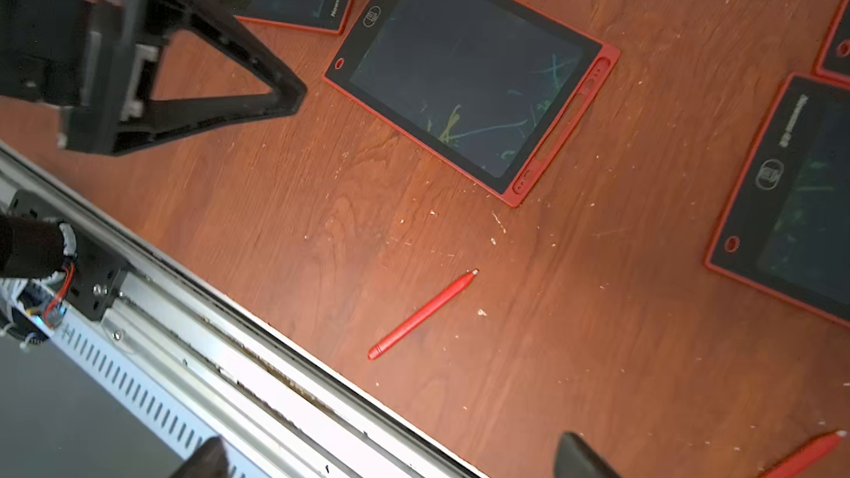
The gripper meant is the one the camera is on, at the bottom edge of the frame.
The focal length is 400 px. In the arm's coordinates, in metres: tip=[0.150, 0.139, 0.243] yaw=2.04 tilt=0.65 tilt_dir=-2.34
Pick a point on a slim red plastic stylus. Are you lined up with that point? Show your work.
Slim red plastic stylus: at (422, 315)
Going straight down, the gripper lands at: (469, 348)
Offset right in the picture ≈ -0.039 m
Offset up in the picture ≈ 0.024 m
Picture right, in the arm's axes = (cos(yaw), sin(yaw)) = (cos(2.04), sin(2.04)) = (-0.452, 0.892)
Picture up, in the arm's axes = (-sin(yaw), cos(yaw)) = (-0.892, -0.452)
Move = offset right * picture right + offset up * picture up = -0.039 * (-0.452, 0.892) + 0.024 * (-0.892, -0.452) = (-0.004, -0.046) m
Target = tip + move = (0.150, 0.139) + (-0.004, -0.046) = (0.146, 0.093) m
Distance to move = sqrt((-0.004)^2 + (-0.046)^2) = 0.046 m
Lined up (within 0.02 m)? 0.046 >= 0.02, so no
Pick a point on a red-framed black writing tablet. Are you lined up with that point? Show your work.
Red-framed black writing tablet: at (466, 71)
Going straight down, the gripper lands at: (469, 348)
Offset right in the picture ≈ 0.000 m
Offset up in the picture ≈ 0.222 m
Picture right, in the arm's axes = (cos(yaw), sin(yaw)) = (cos(2.04), sin(2.04)) = (-0.452, 0.892)
Picture up, in the arm's axes = (-sin(yaw), cos(yaw)) = (-0.892, -0.452)
Move = offset right * picture right + offset up * picture up = 0.000 * (-0.452, 0.892) + 0.222 * (-0.892, -0.452) = (-0.198, -0.100) m
Target = tip + move = (0.150, 0.139) + (-0.198, -0.100) = (-0.048, 0.039) m
Distance to move = sqrt((-0.198)^2 + (-0.100)^2) = 0.222 m
Lined up (within 0.02 m)? 0.222 >= 0.02, so no
